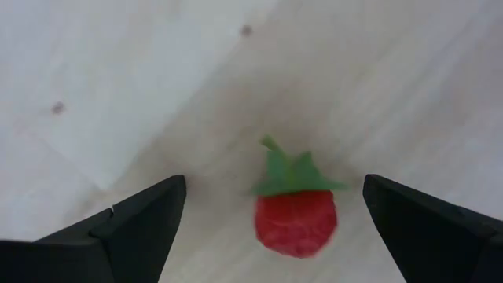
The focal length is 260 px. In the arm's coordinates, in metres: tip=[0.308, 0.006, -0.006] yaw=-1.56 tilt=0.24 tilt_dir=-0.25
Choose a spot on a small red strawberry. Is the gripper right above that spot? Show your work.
Small red strawberry: at (296, 218)
Spot straight below the gripper: (277, 188)
Offset right in the picture ≈ 0.003 m
Offset up in the picture ≈ -0.003 m
Picture right, in the arm's axes = (cos(yaw), sin(yaw)) = (cos(-1.56), sin(-1.56)) = (0.011, -1.000)
Picture up, in the arm's axes = (-sin(yaw), cos(yaw)) = (1.000, 0.011)
Move = offset right × picture right + offset up × picture up = 0.003 × (0.011, -1.000) + (-0.003) × (1.000, 0.011) = (-0.003, -0.003) m
Goal = tip + move = (0.308, 0.006) + (-0.003, -0.003) = (0.305, 0.003) m
Distance to move = √((-0.003)² + (-0.003)²) = 0.004 m
Lined up (within 0.02 m)? 0.004 < 0.02, so yes
